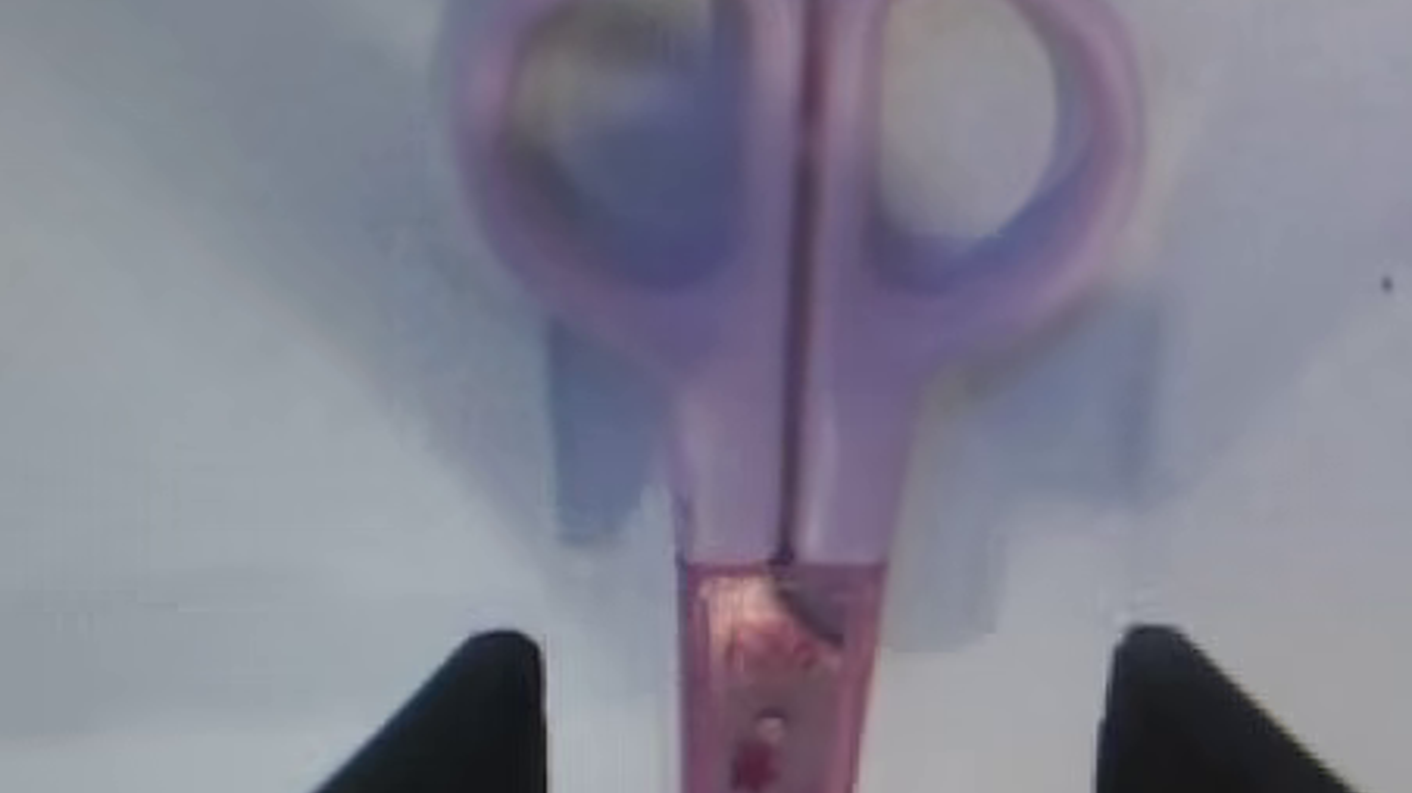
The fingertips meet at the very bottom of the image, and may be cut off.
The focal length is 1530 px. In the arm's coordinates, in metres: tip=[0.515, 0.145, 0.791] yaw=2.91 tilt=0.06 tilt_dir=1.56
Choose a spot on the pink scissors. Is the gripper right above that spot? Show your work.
Pink scissors: at (788, 479)
Spot straight below the gripper: (822, 632)
Gap right in the image ≈ -0.004 m
Gap up in the image ≈ 0.016 m
Image right, in the arm's axes = (cos(yaw), sin(yaw)) = (cos(2.91), sin(2.91)) = (-0.973, 0.230)
Image up, in the arm's axes = (-sin(yaw), cos(yaw)) = (-0.230, -0.973)
Move = gap right × image right + gap up × image up = -0.004 × (-0.973, 0.230) + 0.016 × (-0.230, -0.973) = (0.000, -0.016) m
Goal = tip + move = (0.515, 0.145) + (0.000, -0.016) = (0.515, 0.129) m
Length of the move = √(0.000² + (-0.016)²) = 0.016 m
Lined up (within 0.02 m)? 0.016 < 0.02, so yes
